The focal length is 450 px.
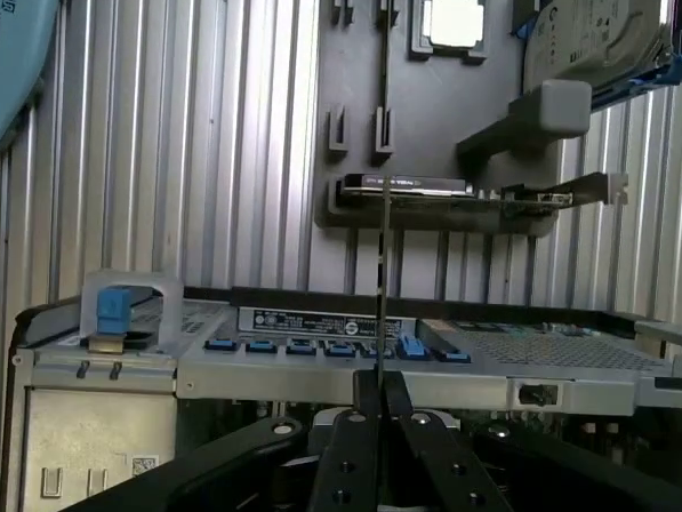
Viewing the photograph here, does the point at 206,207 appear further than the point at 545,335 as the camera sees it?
Yes

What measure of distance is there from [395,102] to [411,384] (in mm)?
245

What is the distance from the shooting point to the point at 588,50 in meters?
0.293

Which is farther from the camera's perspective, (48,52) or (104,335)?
(48,52)

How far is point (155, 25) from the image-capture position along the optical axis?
14.09 inches

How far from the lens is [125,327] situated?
0.213m

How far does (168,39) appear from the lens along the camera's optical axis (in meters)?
0.361

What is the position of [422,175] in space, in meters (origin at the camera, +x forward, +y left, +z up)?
(0.375, -0.068, 0.067)

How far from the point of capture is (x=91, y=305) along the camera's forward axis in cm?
21.9

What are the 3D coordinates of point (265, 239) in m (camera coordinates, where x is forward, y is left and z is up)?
(0.372, 0.062, 0.014)

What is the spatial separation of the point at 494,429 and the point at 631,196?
15.35 inches

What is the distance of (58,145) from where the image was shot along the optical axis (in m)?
0.353

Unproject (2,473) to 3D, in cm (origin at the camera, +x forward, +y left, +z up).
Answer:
(20.7, 15.7, -10.1)

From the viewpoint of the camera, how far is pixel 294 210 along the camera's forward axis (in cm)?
37.4

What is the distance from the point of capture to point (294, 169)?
373mm

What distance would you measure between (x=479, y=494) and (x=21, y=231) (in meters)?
0.395

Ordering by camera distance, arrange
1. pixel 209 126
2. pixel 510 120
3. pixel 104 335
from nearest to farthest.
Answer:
pixel 104 335
pixel 510 120
pixel 209 126

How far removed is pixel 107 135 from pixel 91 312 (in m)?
0.198

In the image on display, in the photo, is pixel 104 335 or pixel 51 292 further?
pixel 51 292

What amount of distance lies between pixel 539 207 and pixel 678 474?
223mm

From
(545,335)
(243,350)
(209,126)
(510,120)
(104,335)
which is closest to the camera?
(104,335)

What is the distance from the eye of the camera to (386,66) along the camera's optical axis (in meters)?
0.365

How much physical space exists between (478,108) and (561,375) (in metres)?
0.238
